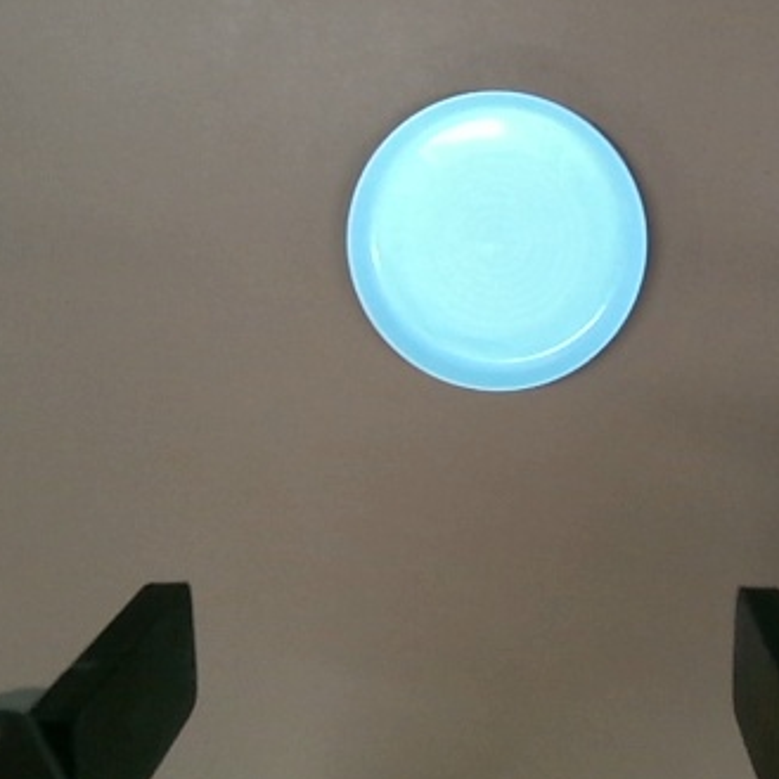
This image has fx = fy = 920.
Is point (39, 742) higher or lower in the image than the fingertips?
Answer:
lower
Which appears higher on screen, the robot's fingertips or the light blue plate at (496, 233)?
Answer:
the light blue plate at (496, 233)
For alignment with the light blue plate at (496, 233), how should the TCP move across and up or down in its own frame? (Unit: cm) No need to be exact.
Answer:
left: 1 cm and up: 6 cm
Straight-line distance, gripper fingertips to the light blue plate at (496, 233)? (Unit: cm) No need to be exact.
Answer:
42 cm
